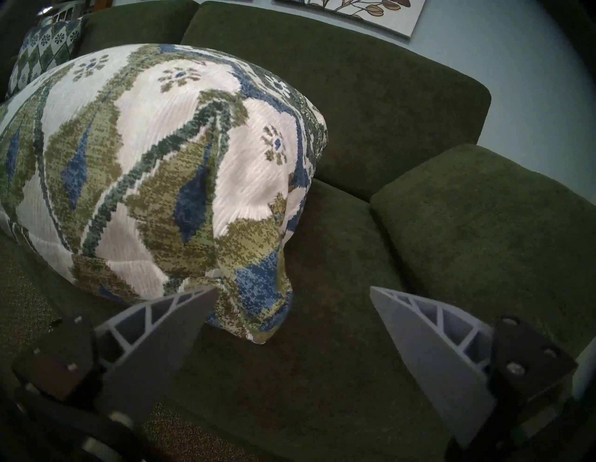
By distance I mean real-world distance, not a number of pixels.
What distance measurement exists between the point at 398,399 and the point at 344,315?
108 millimetres

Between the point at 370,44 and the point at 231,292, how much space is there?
0.73 metres

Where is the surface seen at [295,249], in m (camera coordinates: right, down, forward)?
(0.002, 0.031, 0.347)

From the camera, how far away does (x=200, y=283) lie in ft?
0.46

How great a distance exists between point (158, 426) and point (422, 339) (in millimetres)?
740

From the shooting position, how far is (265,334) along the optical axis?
0.427 ft

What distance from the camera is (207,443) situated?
482 millimetres

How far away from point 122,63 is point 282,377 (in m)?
0.31

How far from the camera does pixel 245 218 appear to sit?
127 mm

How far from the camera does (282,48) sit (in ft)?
1.91

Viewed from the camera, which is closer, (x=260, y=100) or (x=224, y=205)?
(x=224, y=205)

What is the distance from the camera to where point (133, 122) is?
121 mm

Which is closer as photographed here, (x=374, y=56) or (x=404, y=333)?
(x=404, y=333)

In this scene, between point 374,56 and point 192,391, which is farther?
point 374,56

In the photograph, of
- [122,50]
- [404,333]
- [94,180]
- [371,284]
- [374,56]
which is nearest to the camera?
[404,333]

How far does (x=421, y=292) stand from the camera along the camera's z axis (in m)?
0.28

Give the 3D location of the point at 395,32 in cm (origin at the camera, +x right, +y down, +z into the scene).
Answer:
(39.5, -76.5, 74.2)

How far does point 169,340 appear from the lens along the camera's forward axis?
0.07m

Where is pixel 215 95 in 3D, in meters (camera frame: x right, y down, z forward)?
(-0.048, -0.081, 0.130)

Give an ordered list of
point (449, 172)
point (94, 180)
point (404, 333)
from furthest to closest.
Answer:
point (449, 172), point (94, 180), point (404, 333)

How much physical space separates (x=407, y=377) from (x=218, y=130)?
0.30 metres

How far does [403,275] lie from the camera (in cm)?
34.5

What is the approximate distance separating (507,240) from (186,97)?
0.32 meters
